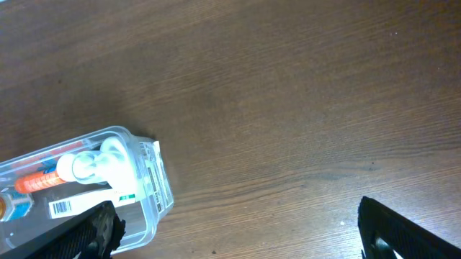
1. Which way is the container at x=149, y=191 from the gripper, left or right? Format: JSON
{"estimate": "left"}
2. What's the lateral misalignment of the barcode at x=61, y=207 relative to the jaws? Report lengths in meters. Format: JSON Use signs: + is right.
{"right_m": -0.220}
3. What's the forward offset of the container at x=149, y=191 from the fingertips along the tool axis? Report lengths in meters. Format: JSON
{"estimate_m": 0.135}
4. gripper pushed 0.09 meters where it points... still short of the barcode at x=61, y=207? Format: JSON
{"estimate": true}
